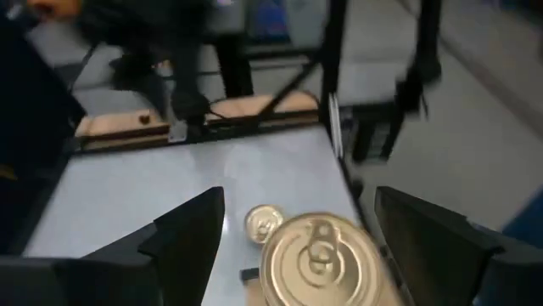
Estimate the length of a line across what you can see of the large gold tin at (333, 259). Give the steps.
True span ≈ 8.4 cm
Endpoints: (261, 259), (381, 259)
Span in pixels = 381 - 261 = 120 px
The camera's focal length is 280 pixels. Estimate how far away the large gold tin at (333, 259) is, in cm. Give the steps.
Distance = focal length · true span / span in pixels = 280 · 8.4 / 120 = 19.6 cm
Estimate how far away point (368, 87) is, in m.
2.22
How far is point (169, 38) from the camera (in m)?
0.31
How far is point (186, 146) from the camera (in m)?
0.77
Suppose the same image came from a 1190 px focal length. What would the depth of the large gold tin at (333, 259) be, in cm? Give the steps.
Distance = focal length · true span / span in pixels = 1190 · 8.4 / 120 = 83.3 cm
